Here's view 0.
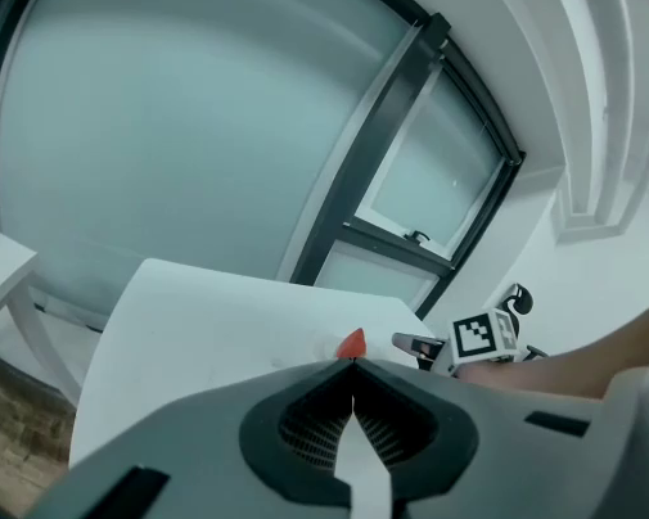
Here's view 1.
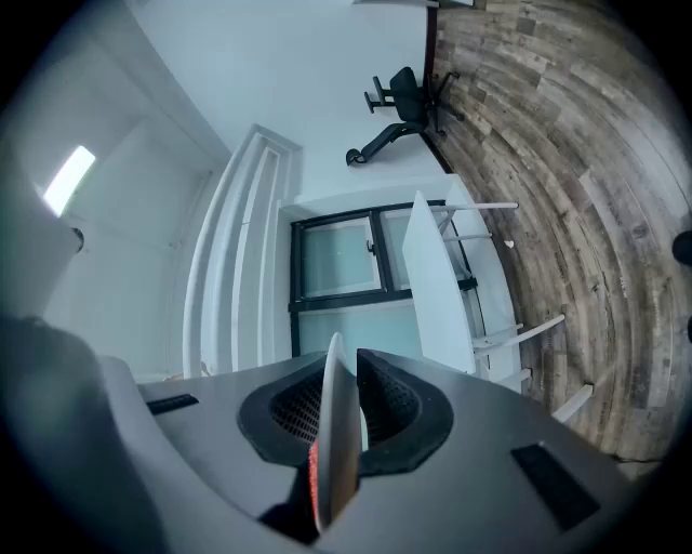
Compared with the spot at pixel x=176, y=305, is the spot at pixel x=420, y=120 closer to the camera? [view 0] No.
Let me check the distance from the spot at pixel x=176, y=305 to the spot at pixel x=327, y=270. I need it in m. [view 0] 0.624
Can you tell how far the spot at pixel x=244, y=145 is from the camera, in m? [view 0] 0.551
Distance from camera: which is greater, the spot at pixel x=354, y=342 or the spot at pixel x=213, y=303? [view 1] spot at pixel x=354, y=342
